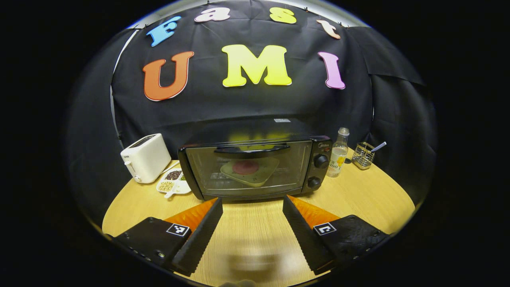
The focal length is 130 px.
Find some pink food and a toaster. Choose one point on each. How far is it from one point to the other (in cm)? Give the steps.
Pink food: pixel (245, 166), depth ≈ 26.2 cm
Toaster: pixel (146, 156), depth ≈ 33.0 cm
Offset in the image plane ≈ 36.5 cm
Depth offset = 33.0 − 26.2 = 6.8 cm
Total distance = √(offset in the image plane² + depth offset²) = √(36.5² + 6.8²) = 37.1 cm
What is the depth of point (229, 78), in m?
0.508
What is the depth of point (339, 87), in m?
0.555
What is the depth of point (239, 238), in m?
0.208
